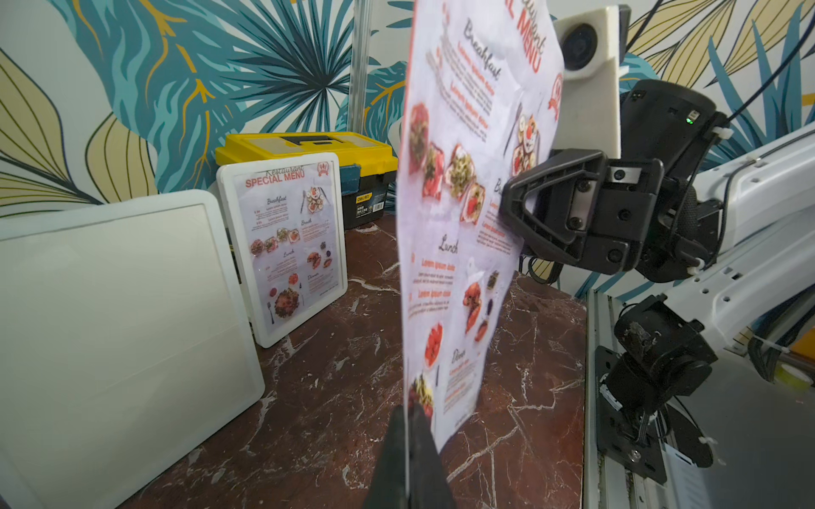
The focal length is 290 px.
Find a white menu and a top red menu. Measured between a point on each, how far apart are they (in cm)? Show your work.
White menu: at (281, 195), depth ≈ 35.3 cm
Top red menu: at (485, 71), depth ≈ 10.0 cm
Difference across the image ≈ 18.3 cm
Depth difference = 35.3 - 10.0 = 25.3 cm
Straight-line distance = sqrt(difference across the image^2 + depth difference^2) = sqrt(18.3^2 + 25.3^2) = 31.2 cm
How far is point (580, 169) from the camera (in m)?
0.162
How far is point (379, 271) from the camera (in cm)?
58.3
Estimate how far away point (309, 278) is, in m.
0.423
